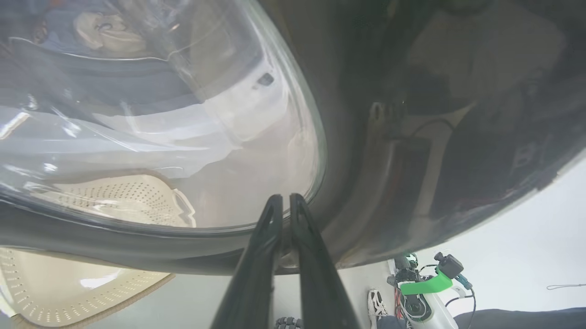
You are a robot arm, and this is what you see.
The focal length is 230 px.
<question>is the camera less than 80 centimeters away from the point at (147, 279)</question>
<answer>yes</answer>
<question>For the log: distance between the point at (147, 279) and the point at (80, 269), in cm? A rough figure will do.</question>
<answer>~13 centimeters</answer>
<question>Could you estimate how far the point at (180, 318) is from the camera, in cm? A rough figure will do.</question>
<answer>Approximately 52 centimeters.</answer>
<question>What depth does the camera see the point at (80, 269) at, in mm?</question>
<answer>I'd estimate 424 millimeters.</answer>
